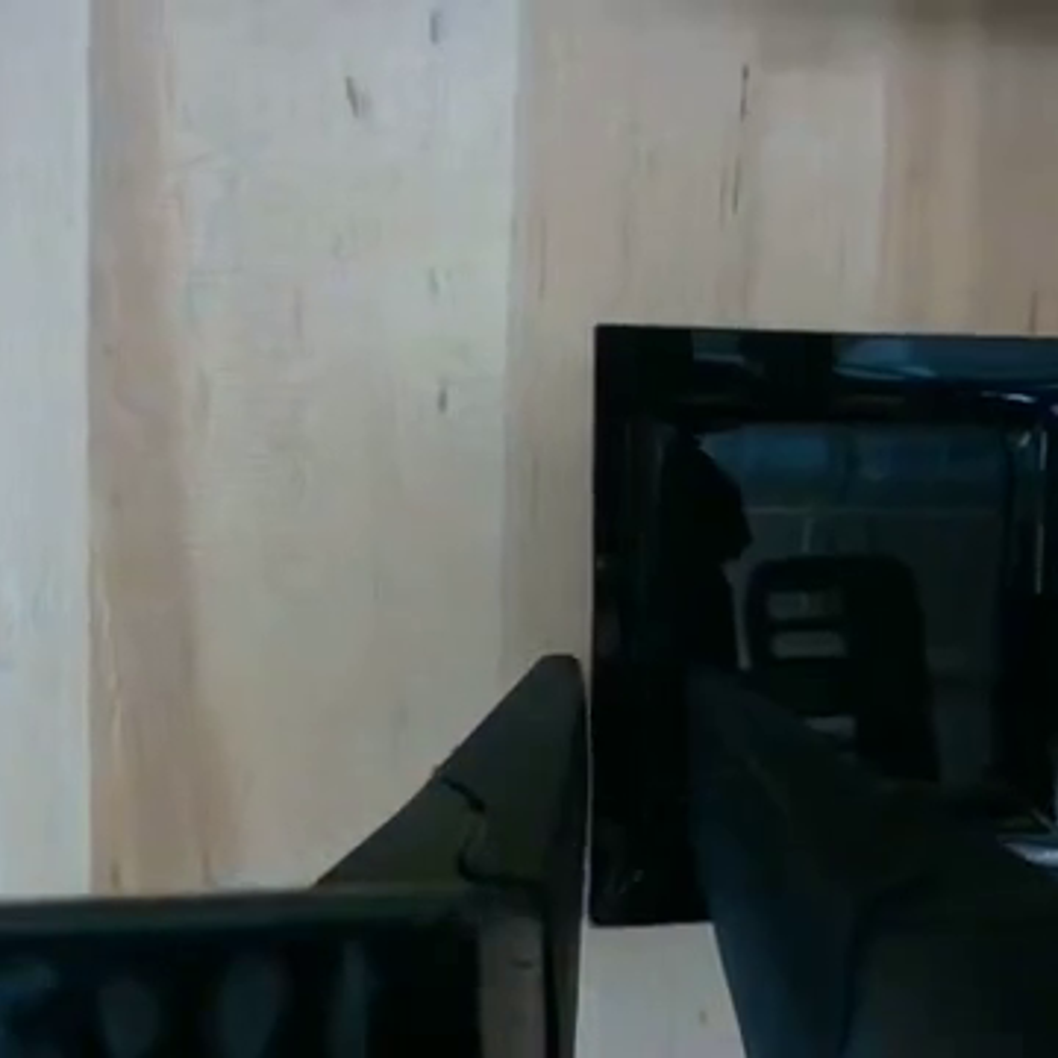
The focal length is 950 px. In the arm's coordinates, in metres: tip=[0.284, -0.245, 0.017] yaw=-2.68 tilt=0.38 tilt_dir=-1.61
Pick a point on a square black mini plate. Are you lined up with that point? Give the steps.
Square black mini plate: at (877, 636)
Going straight down, the gripper lands at: (648, 703)
Gap right in the image ≈ 0.024 m
Gap up in the image ≈ 0.008 m
Image right, in the arm's axes = (cos(yaw), sin(yaw)) = (cos(-2.68), sin(-2.68)) = (-0.895, -0.445)
Image up, in the arm's axes = (-sin(yaw), cos(yaw)) = (0.445, -0.895)
Move = gap right * image right + gap up * image up = 0.024 * (-0.895, -0.445) + 0.008 * (0.445, -0.895) = (-0.018, -0.018) m
New position = tip + move = (0.284, -0.245) + (-0.018, -0.018) = (0.266, -0.263) m
Distance to move = sqrt((-0.018)^2 + (-0.018)^2) = 0.025 m
Lined up (within 0.02 m)? 0.025 >= 0.02, so no
